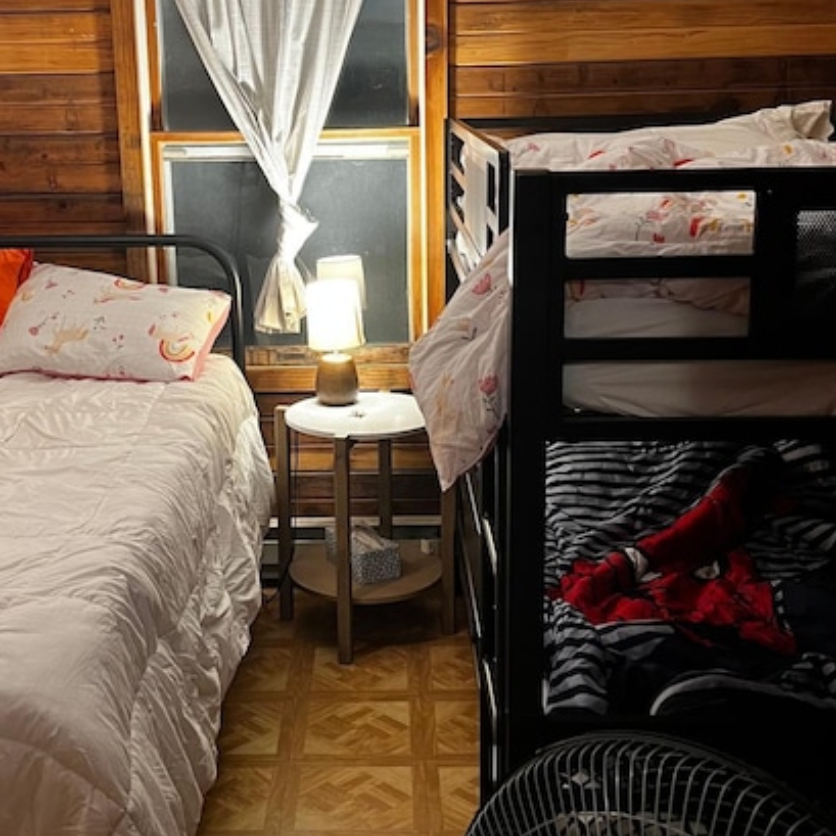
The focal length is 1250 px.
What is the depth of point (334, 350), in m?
3.344
